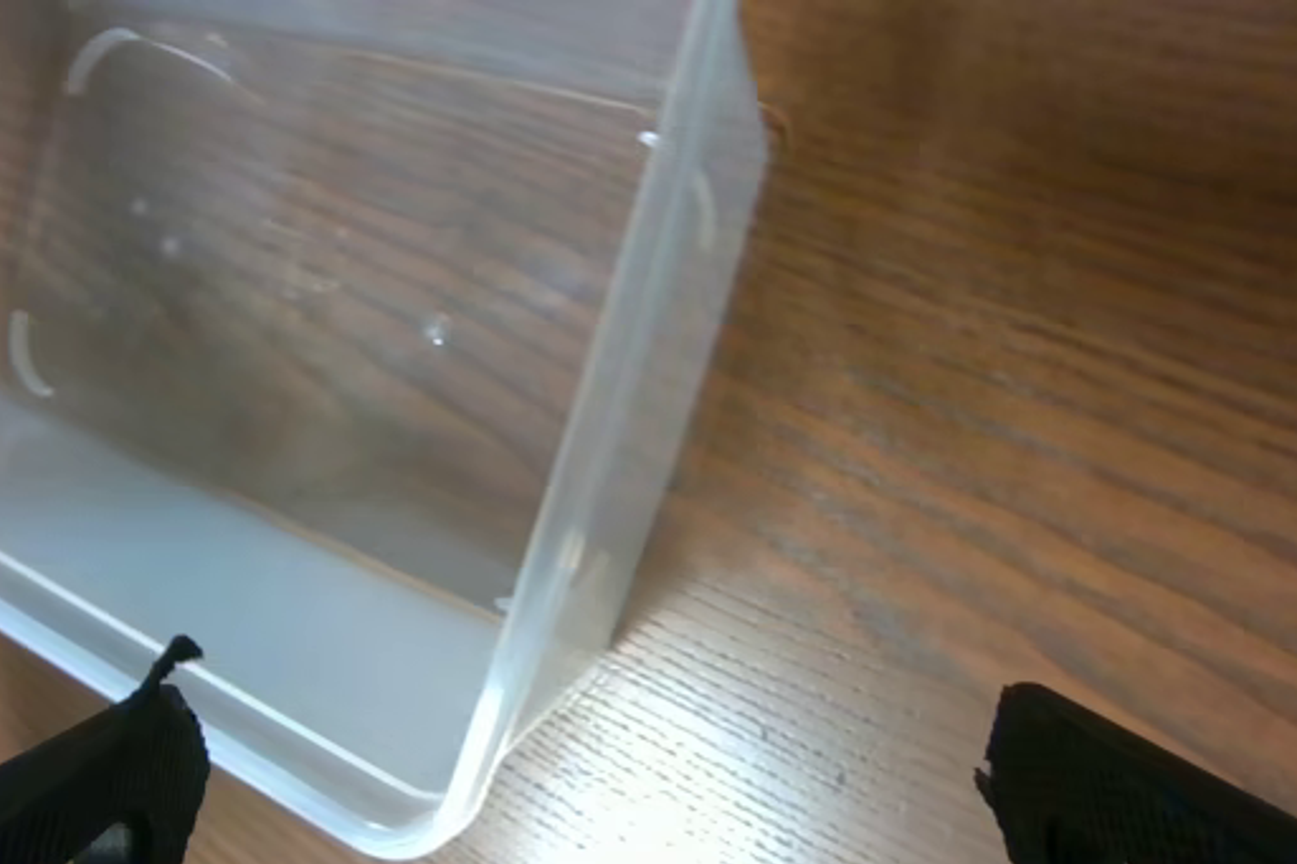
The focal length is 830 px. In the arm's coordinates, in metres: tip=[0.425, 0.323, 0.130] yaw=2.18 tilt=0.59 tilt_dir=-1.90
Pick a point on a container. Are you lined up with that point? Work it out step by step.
Container: pixel (259, 269)
Going straight down, the gripper lands at: (778, 600)
Offset right in the image ≈ -0.180 m
Offset up in the image ≈ 0.106 m
Image right, in the arm's axes = (cos(yaw), sin(yaw)) = (cos(2.18), sin(2.18)) = (-0.572, 0.820)
Image up, in the arm's axes = (-sin(yaw), cos(yaw)) = (-0.820, -0.572)
Move = offset right × image right + offset up × image up = -0.180 × (-0.572, 0.820) + 0.106 × (-0.820, -0.572) = (0.016, -0.208) m
New position = tip + move = (0.425, 0.323) + (0.016, -0.208) = (0.441, 0.115) m
Distance to move = √(0.016² + (-0.208)²) = 0.209 m
Lined up (within 0.02 m)? 0.209 ≥ 0.02, so no
